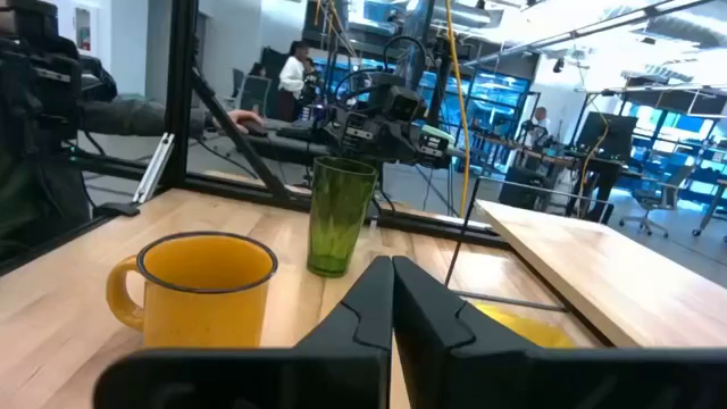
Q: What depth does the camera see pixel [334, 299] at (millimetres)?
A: I'd say 472 mm.
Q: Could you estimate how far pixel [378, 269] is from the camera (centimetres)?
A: Pixel [378, 269] sits about 9.5 cm away.
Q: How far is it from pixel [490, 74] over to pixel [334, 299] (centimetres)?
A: Approximately 536.8 cm.
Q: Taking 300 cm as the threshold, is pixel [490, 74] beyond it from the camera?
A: Yes
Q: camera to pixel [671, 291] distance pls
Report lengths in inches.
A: Estimated at 12.3 in.
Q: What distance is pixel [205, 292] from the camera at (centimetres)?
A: Pixel [205, 292] sits about 26.6 cm away.
